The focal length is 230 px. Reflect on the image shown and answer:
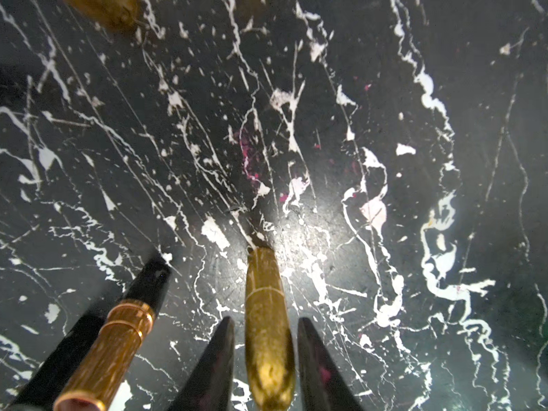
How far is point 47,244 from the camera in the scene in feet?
0.401

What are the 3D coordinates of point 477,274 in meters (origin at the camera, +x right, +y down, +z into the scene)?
(0.134, 0.042, 0.155)

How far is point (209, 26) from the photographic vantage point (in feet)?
0.313

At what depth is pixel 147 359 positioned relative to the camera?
157 mm

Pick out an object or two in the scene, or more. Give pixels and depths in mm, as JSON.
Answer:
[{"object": "gold lipstick", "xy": [268, 320], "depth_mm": 95}, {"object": "black marble table", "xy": [410, 106], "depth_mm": 114}]

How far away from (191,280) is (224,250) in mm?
28

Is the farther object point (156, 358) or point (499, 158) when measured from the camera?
point (156, 358)

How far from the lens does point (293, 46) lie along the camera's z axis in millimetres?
101

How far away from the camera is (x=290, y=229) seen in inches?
5.19

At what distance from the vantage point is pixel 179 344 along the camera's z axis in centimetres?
15.4

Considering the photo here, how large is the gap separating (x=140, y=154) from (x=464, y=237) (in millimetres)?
190

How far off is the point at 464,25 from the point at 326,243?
11.6cm

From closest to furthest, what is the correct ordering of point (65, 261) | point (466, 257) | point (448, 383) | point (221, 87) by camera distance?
point (221, 87)
point (65, 261)
point (466, 257)
point (448, 383)

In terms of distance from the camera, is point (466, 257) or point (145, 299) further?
point (466, 257)

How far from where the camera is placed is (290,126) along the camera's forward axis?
0.369 ft

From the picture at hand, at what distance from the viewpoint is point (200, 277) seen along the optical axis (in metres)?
0.138

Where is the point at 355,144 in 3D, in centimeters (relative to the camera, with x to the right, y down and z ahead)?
(4.1, -2.9, 11.8)

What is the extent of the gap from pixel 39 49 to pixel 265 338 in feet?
0.475
